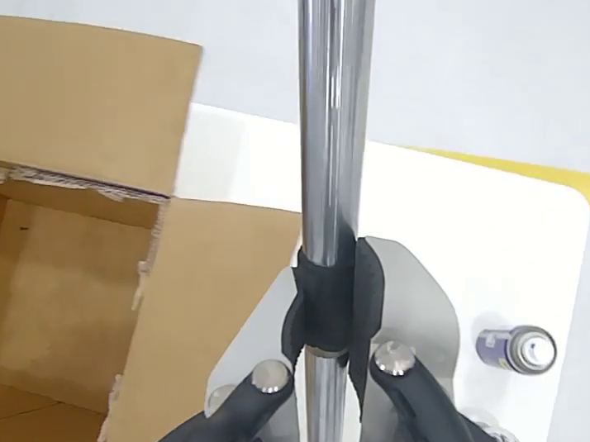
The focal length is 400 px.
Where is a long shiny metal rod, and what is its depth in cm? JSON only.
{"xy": [333, 63], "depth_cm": 8.5}
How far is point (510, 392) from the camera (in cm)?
42.4
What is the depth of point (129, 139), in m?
0.306
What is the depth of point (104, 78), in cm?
30.7
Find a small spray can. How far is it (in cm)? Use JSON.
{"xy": [516, 347], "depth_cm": 34.1}
